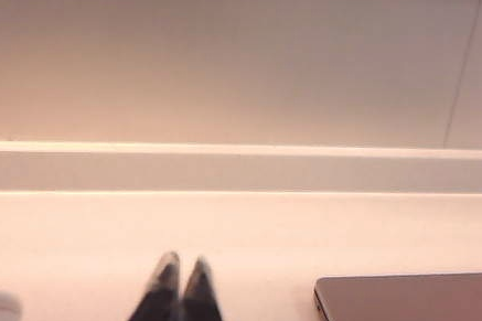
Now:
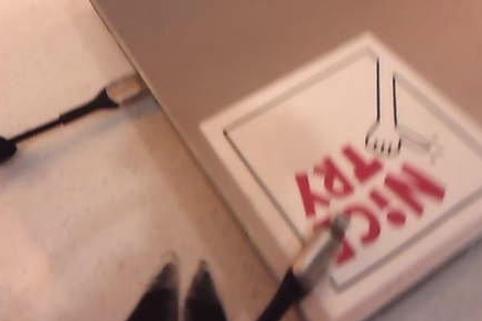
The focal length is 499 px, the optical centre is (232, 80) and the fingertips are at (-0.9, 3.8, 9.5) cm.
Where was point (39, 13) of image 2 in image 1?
[272, 288]
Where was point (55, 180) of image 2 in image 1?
out of view
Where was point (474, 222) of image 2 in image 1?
out of view
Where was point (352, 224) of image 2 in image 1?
out of view
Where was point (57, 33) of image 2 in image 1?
[283, 309]
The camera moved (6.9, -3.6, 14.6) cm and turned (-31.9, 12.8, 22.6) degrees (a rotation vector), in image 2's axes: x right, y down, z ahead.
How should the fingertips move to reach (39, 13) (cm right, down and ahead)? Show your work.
Match in image 1: (272, 288)
Lens distortion: small
With the camera's turn undone = (272, 288) rotated by (31.9, -12.8, -22.6) degrees = (180, -3)
Disparity in x = 180 - 39 = 141 px
Pixels from centre = 180 - 232 = -52 px
Depth = (focal length · move right - pixels from centre · move ahead) / disparity = (499 · 6.9 - (-52) · 14.6) / 141 = (3443.1 - (-759.2)) / 141 = 4202.3 / 141 = 29.8 cm
Right of the camera = (x - centre x) · depth / focal length = (39 - 232) · 29.8 / 499 = -11.5 cm
Down from the camera = (y - centre y) · depth / focal length = (13 - 80) · 29.8 / 499 = -4.0 cm
Offset = (right, down, depth) - fingertips = (-11.5, -4.0, 29.8) - (-0.9, 3.8, 9.5) = (-10.6, -7.8, 20.3) cm
Between the fingers? no
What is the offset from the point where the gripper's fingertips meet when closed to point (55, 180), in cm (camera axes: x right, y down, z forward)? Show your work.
Match in image 1: out of view, so can't triangulate
Depth ≈ 22.7 cm
Right of the camera = (x - centre x) · depth / focal length = (55 - 232) · 22.7 / 499 = -8.1 cm
Down from the camera = (y - centre y) · depth / focal length = (180 - 80) · 22.7 / 499 = 4.5 cm
Offset = (right, down, depth) - fingertips = (-8.1, 4.5, 22.7) - (-0.9, 3.8, 9.5) = (-7.2, 0.7, 13.2) cm
Between the fingers? no
